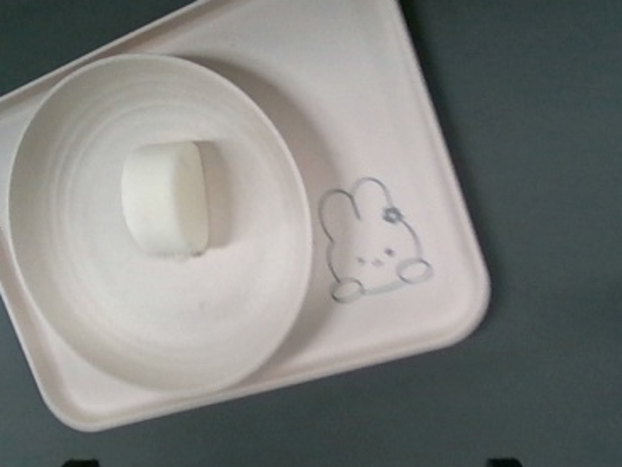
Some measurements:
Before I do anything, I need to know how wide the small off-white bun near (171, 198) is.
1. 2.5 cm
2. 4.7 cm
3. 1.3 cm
2
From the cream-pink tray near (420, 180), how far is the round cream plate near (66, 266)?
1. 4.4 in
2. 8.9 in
2
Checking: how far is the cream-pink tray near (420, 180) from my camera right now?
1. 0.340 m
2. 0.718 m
1
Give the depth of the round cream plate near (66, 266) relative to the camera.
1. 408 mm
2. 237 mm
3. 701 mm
1
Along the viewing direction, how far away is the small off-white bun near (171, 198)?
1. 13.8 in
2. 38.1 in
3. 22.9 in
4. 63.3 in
1
